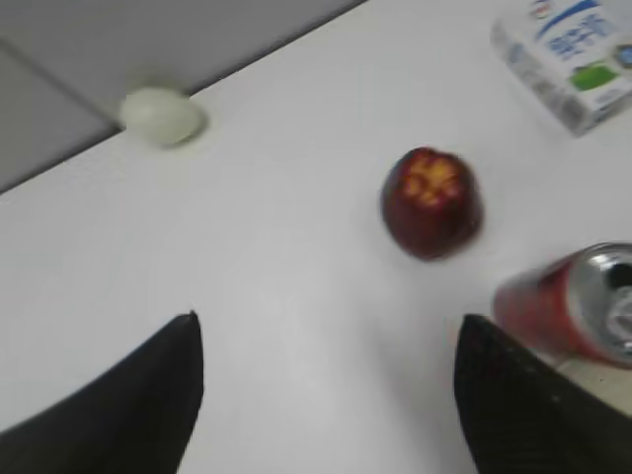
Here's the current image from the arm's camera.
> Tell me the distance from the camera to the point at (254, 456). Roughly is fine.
13 in.
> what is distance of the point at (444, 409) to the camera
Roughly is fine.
12 in.
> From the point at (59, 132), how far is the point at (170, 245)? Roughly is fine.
5 in.
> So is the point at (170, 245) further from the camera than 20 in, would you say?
No.
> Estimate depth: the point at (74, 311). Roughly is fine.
14 in.
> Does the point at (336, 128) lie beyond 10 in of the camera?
Yes.
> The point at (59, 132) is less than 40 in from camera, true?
Yes.
